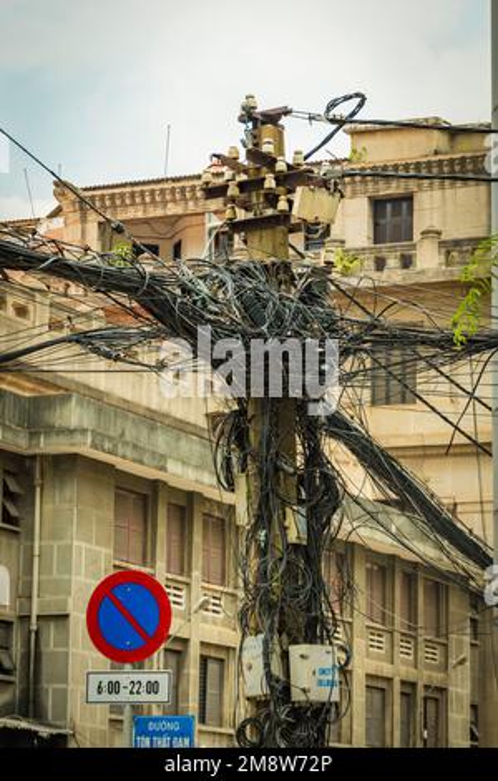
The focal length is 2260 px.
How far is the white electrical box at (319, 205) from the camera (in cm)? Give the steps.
Edge pixels: (292, 205), (338, 205)
Actual size: about 36.3 cm
Size in pixels = 338 - 292 = 46 px
Depth = focal length * actual size / size in pixels = 2260 * 36.3 / 46 = 1783.4 cm
